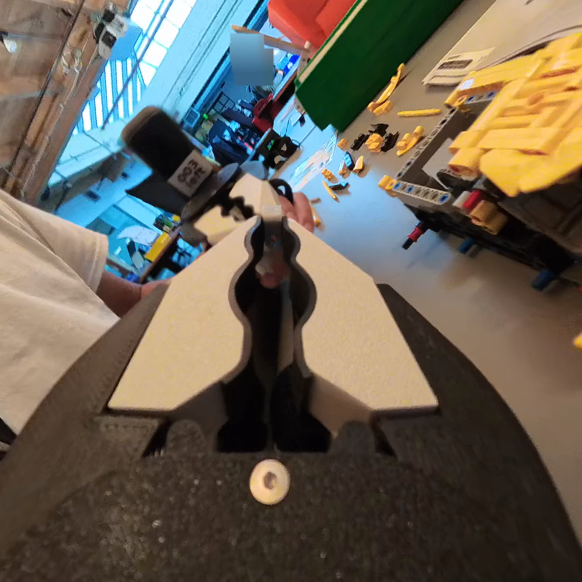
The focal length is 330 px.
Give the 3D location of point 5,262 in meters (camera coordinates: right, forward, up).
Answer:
(-0.276, 0.303, 0.029)

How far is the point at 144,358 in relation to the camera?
0.074 meters

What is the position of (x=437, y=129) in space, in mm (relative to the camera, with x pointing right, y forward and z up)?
(92, 202, 103)

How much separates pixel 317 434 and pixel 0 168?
6.360m

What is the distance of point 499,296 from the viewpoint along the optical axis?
16.2cm

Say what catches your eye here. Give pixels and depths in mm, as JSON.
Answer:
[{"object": "model", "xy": [521, 159], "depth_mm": 103}, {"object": "green box", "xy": [385, 32], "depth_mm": 437}]

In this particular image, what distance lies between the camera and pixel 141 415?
0.065m

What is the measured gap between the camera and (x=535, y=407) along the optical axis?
0.423ft

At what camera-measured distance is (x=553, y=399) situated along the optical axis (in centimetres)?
12.6

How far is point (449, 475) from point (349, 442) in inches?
0.64

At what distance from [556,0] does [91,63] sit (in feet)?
18.342

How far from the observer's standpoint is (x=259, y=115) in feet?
9.648

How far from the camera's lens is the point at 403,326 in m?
0.084

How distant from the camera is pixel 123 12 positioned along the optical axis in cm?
388.1

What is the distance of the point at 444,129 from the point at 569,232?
4.14 inches
